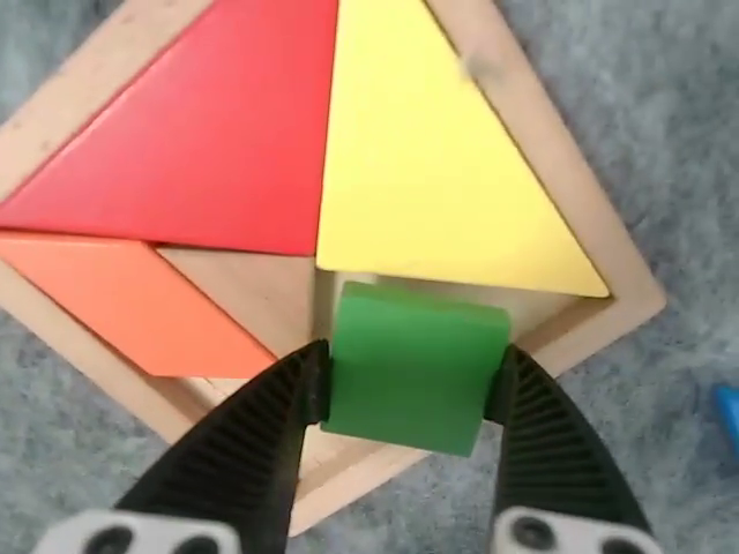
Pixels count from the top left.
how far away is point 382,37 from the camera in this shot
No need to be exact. 4 inches
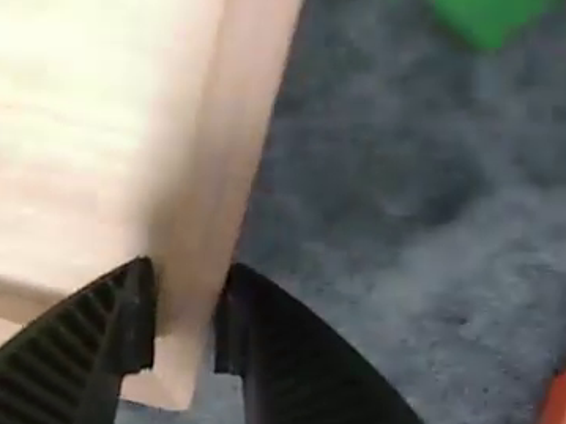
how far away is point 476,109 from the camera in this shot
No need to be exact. 5 inches
